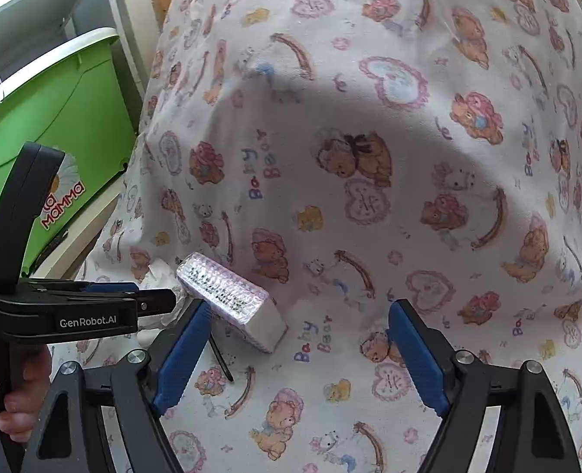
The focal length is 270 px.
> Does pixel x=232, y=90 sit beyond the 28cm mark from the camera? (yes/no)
no
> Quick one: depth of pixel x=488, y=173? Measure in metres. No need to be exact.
0.09m from the camera.
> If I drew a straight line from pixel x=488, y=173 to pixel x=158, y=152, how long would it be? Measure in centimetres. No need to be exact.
Looks like 23cm.
